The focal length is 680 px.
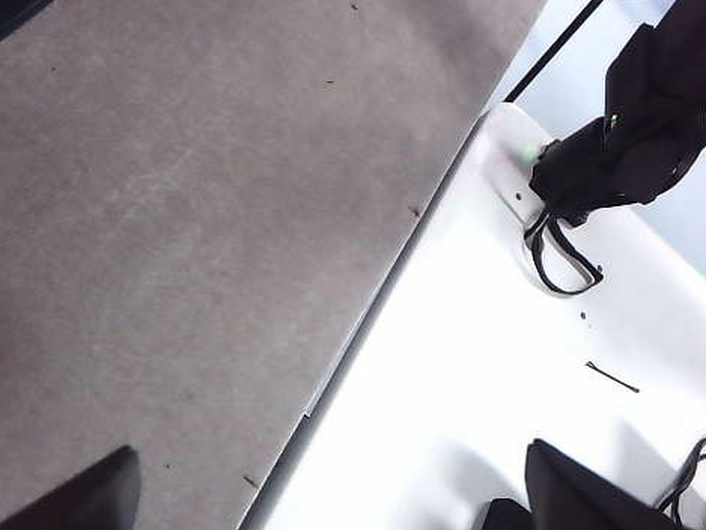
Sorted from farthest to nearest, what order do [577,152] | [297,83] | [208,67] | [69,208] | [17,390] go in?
1. [577,152]
2. [297,83]
3. [208,67]
4. [69,208]
5. [17,390]

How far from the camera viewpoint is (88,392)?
0.335 meters

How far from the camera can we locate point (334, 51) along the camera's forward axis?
49.2cm

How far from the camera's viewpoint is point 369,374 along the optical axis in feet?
1.377

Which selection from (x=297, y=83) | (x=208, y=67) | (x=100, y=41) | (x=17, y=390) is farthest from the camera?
(x=297, y=83)

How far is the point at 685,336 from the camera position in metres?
0.590

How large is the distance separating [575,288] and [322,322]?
228 mm

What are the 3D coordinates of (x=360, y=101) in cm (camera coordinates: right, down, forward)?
(0.5, -11.5, 49.0)

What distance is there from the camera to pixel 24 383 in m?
0.321

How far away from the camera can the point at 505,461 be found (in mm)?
451

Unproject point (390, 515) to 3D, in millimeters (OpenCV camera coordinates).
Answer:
(22, 147, 395)

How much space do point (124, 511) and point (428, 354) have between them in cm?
34.8

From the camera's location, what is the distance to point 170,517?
335 millimetres

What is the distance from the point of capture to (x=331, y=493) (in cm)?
38.2

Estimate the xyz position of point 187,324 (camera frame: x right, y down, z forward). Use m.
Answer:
(-0.091, 0.033, 0.372)

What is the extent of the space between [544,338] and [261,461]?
24.1 cm

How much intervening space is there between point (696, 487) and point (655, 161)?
10.35 inches

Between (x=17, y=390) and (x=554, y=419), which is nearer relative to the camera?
(x=17, y=390)

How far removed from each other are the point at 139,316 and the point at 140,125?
11.4cm

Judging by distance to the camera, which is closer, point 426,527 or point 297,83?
point 426,527

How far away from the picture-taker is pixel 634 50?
1.498 feet

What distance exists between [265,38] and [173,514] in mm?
306

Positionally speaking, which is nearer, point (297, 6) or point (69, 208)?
point (69, 208)
